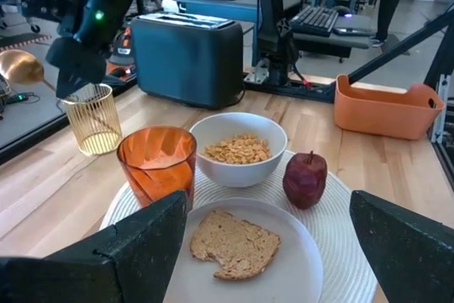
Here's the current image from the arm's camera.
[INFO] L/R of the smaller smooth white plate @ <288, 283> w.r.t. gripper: right
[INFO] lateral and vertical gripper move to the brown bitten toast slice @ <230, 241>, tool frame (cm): 2.8 left, 15.5 down
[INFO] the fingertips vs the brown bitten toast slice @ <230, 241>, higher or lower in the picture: higher
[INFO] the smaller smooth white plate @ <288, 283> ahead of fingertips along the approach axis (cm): 13.5
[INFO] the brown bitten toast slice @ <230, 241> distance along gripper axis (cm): 17.6
